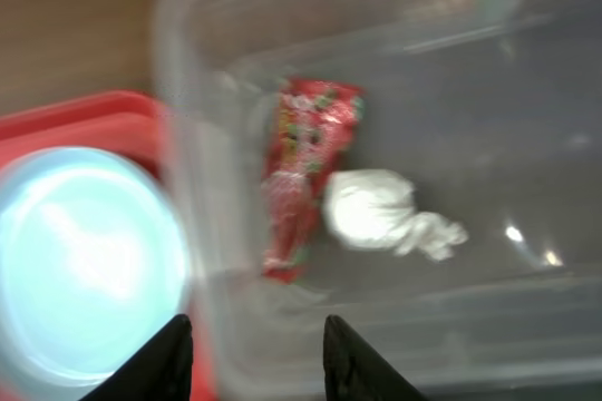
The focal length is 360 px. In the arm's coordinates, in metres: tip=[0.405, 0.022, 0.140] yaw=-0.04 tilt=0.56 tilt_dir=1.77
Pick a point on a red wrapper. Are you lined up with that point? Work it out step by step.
Red wrapper: at (321, 104)
Spot straight below the gripper: (289, 277)
Error right in the picture: about 0.021 m
Error up in the picture: about 0.111 m
Picture right, in the arm's axes = (cos(yaw), sin(yaw)) = (cos(-0.04), sin(-0.04)) = (0.999, -0.040)
Picture up, in the arm's axes = (-sin(yaw), cos(yaw)) = (0.040, 0.999)
Move = error right * picture right + error up * picture up = 0.021 * (0.999, -0.040) + 0.111 * (0.040, 0.999) = (0.025, 0.110) m
Target = tip + move = (0.405, 0.022) + (0.025, 0.110) = (0.430, 0.132) m
Distance to move = sqrt(0.025^2 + 0.110^2) = 0.113 m
Lined up (within 0.02 m)? 0.113 >= 0.02, so no
